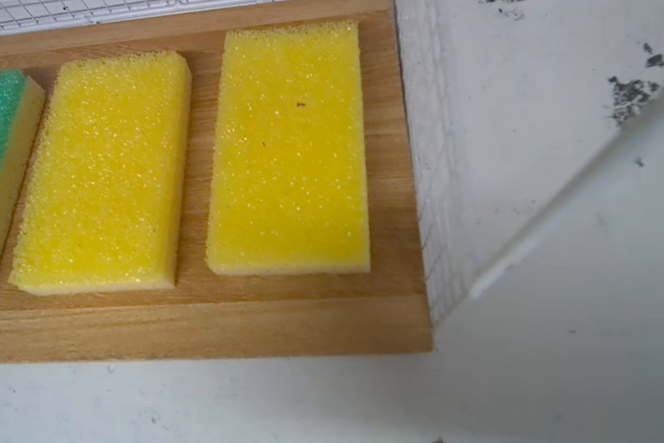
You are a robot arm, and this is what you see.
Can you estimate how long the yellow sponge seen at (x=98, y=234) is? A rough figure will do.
roughly 12 cm
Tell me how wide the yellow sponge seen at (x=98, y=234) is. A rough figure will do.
roughly 8 cm
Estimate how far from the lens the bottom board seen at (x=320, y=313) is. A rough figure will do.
roughly 18 cm
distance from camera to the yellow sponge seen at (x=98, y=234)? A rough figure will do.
roughly 19 cm
